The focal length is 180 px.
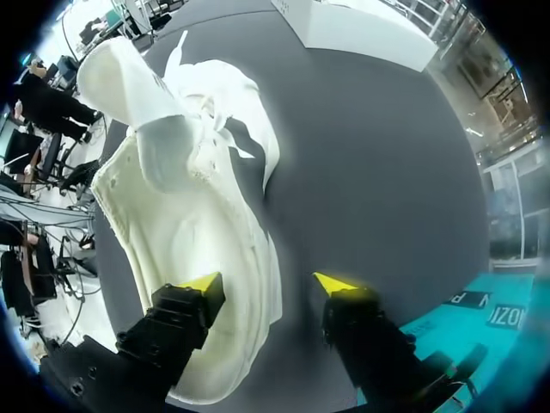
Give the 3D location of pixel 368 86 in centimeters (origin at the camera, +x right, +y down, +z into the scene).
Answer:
(14.6, -17.9, 19.2)

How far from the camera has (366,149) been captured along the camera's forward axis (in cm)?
17.6

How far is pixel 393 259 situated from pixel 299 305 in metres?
0.111

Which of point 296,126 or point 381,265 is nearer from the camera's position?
point 381,265

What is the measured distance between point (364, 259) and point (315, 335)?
92mm

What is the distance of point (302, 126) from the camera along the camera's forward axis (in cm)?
18.2

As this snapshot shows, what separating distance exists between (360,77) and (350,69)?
0.021 meters

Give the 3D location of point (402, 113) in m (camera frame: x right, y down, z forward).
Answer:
(0.196, -0.140, 0.184)

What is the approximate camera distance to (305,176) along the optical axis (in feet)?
0.569

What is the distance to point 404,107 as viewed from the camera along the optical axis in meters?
0.186

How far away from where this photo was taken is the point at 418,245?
0.157 metres

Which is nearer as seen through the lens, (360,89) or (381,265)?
(381,265)

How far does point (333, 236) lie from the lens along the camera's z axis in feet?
0.537

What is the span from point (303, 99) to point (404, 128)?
0.146 meters

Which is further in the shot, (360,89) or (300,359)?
(360,89)

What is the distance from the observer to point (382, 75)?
197 millimetres

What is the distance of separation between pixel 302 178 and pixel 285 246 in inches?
2.64

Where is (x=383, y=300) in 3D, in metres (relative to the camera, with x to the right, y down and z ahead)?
(0.125, 0.100, 0.150)

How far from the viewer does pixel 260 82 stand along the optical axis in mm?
196

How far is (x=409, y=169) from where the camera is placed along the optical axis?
17.1 cm

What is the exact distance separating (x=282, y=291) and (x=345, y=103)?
0.227 m
